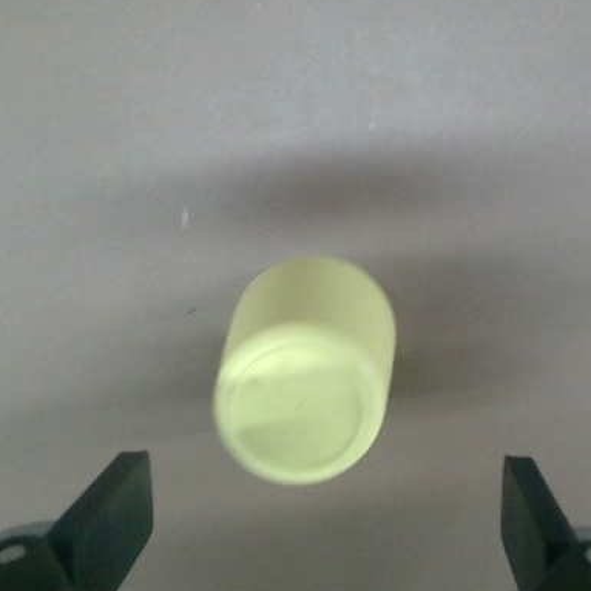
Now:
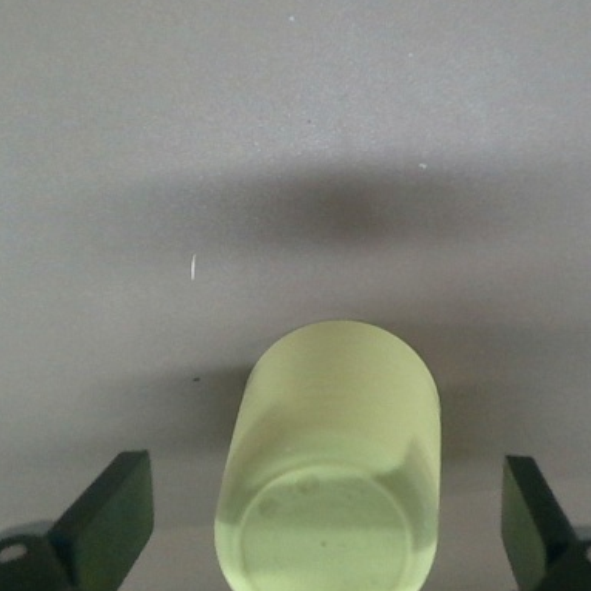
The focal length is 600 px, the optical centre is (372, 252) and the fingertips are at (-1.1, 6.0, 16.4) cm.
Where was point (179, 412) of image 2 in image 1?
[176, 344]
